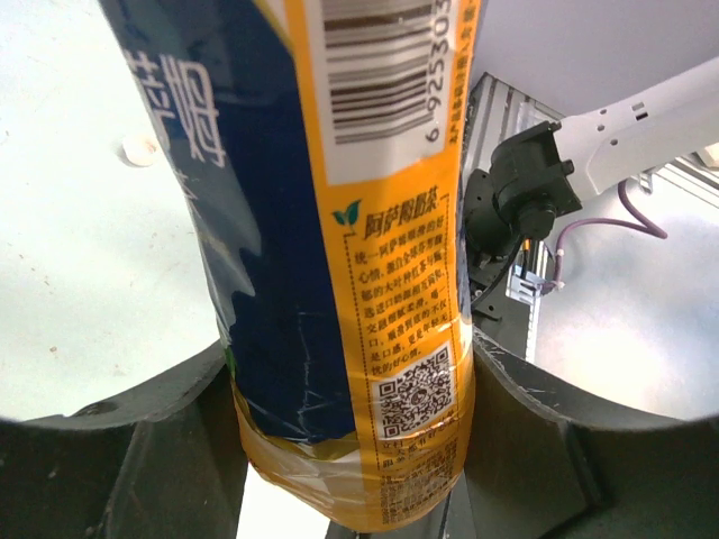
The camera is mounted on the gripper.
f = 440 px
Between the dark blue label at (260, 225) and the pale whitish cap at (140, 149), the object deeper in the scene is the pale whitish cap.
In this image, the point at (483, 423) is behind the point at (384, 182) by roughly 0.037m.
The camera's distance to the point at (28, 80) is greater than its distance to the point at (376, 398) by 0.337m.
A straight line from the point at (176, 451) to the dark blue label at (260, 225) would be 0.042m long.
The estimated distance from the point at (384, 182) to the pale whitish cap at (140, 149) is 0.443m.
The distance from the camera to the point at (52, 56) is 0.445m.
